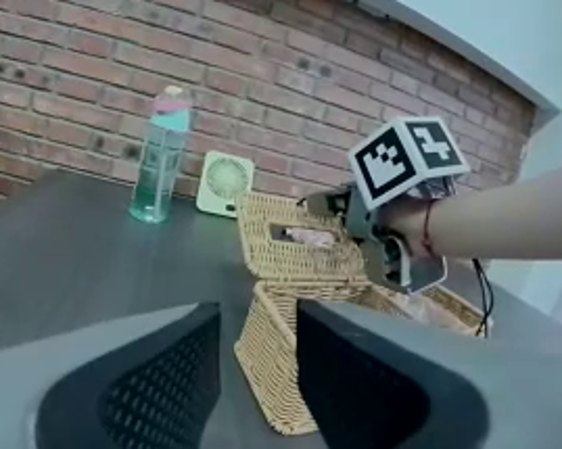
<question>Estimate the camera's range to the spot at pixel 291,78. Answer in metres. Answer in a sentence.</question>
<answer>It's about 0.81 metres away.</answer>
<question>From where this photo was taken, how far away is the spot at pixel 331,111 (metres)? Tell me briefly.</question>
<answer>Maybe 0.89 metres.</answer>
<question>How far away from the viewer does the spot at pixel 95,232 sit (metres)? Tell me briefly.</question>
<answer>Somewhere near 0.50 metres.</answer>
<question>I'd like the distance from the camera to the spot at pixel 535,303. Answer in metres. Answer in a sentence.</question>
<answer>The spot at pixel 535,303 sits about 1.29 metres away.</answer>
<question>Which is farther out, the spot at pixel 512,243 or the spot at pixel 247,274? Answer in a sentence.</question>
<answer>The spot at pixel 247,274 sits farther back.</answer>
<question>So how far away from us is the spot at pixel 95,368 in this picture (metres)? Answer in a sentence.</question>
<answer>Its depth is about 0.07 metres.</answer>
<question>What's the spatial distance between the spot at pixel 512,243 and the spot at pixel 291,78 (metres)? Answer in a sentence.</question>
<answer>That's roughly 0.74 metres.</answer>
